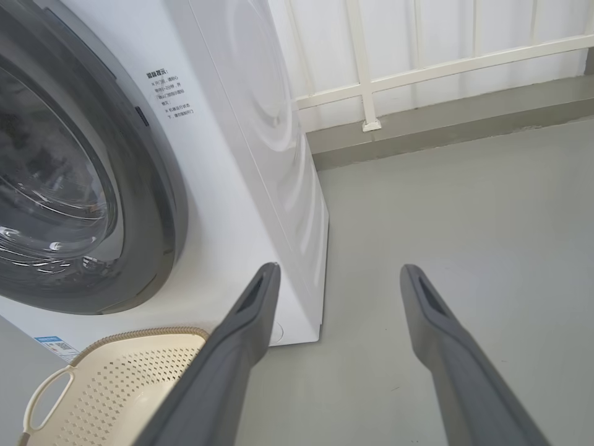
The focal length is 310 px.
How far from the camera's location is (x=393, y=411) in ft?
1.363

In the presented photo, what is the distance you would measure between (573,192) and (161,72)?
2.713ft

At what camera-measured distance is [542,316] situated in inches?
17.14

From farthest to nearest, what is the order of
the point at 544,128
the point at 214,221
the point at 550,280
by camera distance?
the point at 544,128 → the point at 550,280 → the point at 214,221

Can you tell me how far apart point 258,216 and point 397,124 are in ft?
2.794

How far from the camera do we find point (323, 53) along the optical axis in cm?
99.7

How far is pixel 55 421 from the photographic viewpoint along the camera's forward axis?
499 millimetres

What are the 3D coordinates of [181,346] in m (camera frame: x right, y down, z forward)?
(-0.195, 0.211, 0.537)

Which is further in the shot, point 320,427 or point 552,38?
point 552,38

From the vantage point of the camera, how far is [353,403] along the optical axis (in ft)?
1.459

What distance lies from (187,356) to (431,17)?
44.52 inches

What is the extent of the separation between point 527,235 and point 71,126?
75.3cm

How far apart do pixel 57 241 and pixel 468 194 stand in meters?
0.849

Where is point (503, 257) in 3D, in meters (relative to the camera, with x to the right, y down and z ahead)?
(0.408, 0.068, 0.551)

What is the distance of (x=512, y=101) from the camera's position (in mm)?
924

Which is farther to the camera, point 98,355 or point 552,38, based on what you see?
point 552,38

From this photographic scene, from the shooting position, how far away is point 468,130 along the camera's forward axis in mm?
925

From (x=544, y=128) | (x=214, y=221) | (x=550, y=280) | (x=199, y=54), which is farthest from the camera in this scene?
(x=544, y=128)

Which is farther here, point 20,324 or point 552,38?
point 552,38

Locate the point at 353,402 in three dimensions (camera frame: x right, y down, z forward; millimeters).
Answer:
(85, 270, 446)

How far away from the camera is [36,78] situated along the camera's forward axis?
0.960 ft

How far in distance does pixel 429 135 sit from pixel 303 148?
20.64 inches

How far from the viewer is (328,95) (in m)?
1.008
